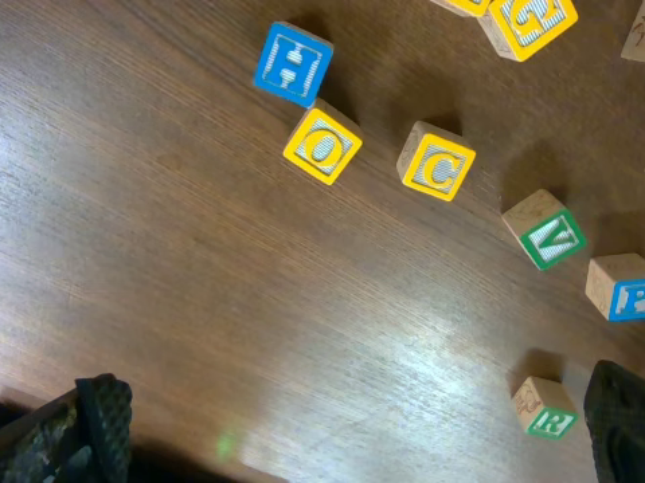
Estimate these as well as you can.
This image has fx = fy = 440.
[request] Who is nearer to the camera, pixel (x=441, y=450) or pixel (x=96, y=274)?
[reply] pixel (x=96, y=274)
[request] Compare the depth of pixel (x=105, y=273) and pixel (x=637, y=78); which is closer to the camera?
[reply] pixel (x=637, y=78)
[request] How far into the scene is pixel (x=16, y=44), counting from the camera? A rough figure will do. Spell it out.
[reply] twenty-four centimetres
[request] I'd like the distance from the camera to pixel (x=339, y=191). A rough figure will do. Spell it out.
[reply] twenty-six centimetres
